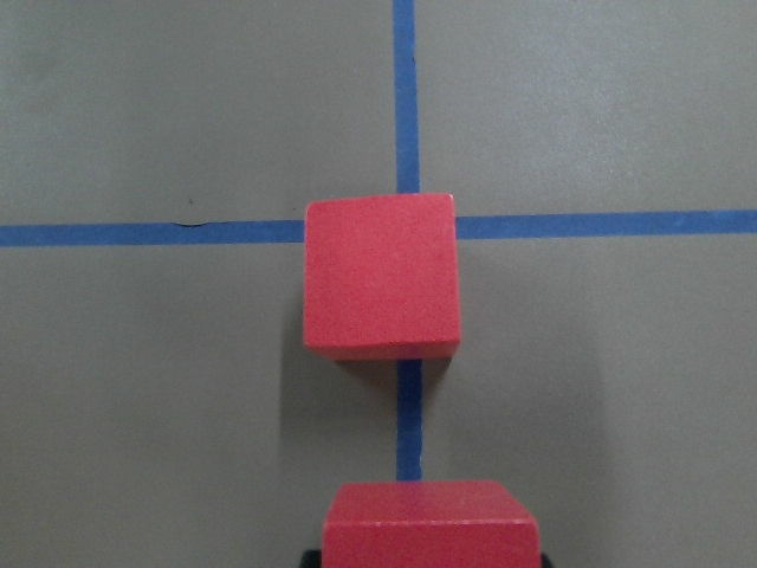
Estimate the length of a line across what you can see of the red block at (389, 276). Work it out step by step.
Physical span ≈ 5.0 cm
Edge pixels: (305, 276), (457, 276)
Span in pixels = 457 - 305 = 152 px
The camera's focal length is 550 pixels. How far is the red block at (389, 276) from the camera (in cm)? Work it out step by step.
Distance = focal length · physical span / span in pixels = 550 · 5.0 / 152 = 18.1 cm
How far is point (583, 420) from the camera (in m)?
0.21
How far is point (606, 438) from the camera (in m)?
0.20
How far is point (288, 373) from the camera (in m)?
0.22
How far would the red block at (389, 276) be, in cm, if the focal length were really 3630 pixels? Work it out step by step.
Distance = focal length · physical span / span in pixels = 3630 · 5.0 / 152 = 119.4 cm
